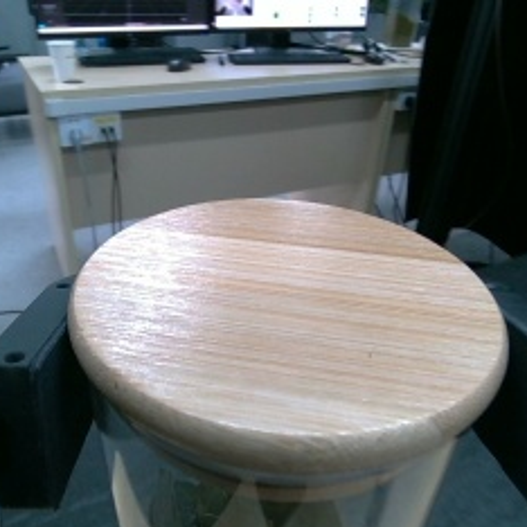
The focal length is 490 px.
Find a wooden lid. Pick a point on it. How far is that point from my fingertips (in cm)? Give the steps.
Where the fingertips would meet: pixel (267, 303), depth ~ 11.4 cm
Wooden lid: pixel (289, 336), depth ~ 7.0 cm
Ahead = object depth - fingertip depth = 7.0 - 11.4 = -4.4 cm
Right of the fingertips ~ 0.0 cm
Down from the fingertips ~ 0.2 cm
Straight-line distance = sqrt(ahead**2 + right**2 + down**2) = sqrt((-4.4)**2 + 0.0**2 + 0.2**2) = 4.4 cm
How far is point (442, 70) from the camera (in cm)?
130.4
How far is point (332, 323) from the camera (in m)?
0.073
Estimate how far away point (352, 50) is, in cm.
174.1
